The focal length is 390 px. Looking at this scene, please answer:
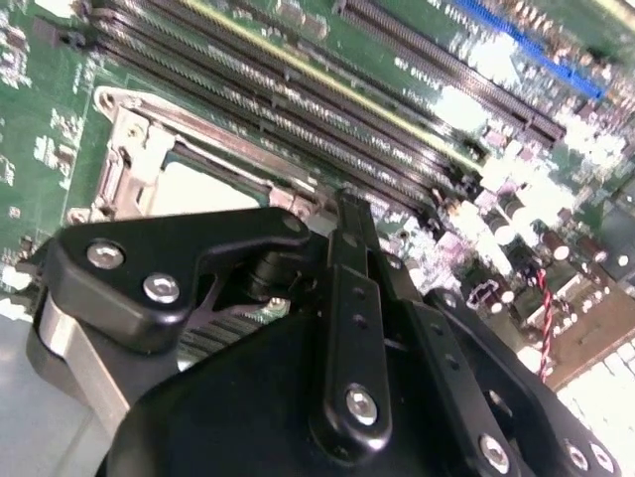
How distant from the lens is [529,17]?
0.092 meters

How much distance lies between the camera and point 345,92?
136 millimetres

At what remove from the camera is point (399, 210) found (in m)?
0.162

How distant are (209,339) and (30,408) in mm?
79

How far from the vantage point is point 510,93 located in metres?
0.131

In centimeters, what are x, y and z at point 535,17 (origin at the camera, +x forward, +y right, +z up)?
(9.1, 5.1, 5.1)

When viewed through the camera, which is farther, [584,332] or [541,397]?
[584,332]

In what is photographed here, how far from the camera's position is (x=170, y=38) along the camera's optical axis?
127mm

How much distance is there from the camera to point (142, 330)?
6.9 centimetres

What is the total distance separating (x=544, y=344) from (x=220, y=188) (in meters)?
0.139

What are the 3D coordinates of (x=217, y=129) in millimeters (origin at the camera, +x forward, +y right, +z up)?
(144, -36, 39)

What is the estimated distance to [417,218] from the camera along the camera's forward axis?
15.9cm

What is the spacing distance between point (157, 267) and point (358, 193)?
0.097 metres

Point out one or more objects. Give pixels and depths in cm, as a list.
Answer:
- cpu cover (125, 149): 14.6 cm

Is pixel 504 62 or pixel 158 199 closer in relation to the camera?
pixel 504 62

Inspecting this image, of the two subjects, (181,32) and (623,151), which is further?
(623,151)

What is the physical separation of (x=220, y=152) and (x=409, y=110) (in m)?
0.071

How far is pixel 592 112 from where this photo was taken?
140mm
